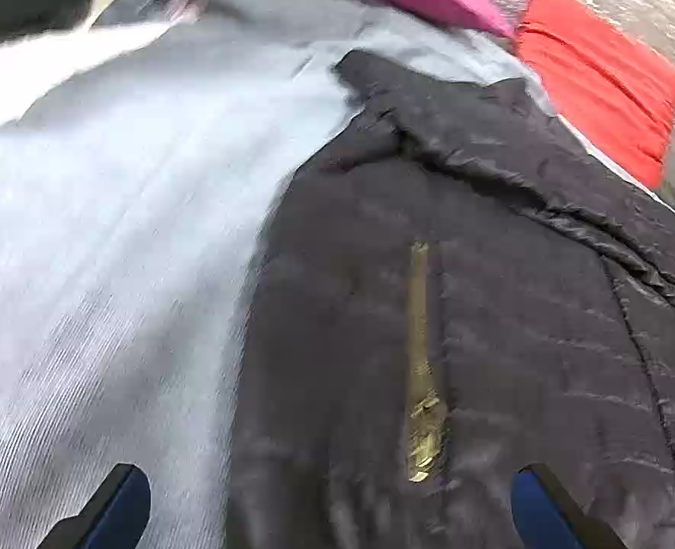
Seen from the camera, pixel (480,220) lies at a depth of 30.5 cm.
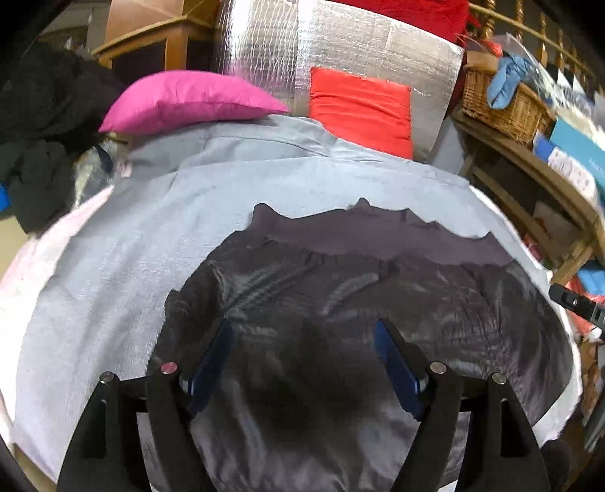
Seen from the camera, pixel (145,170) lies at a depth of 41.7 cm.
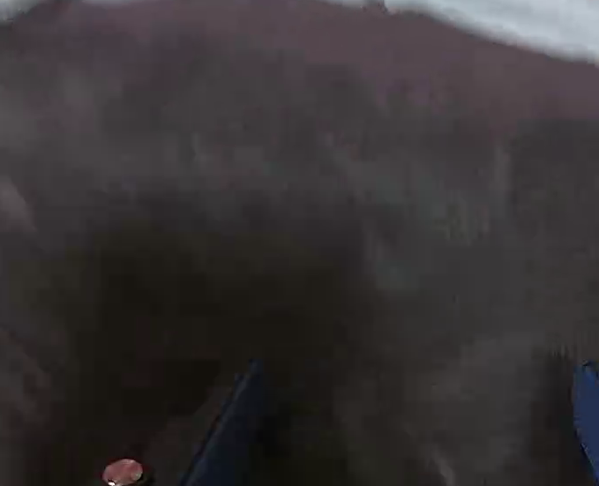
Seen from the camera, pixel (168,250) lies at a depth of 16.7 cm.
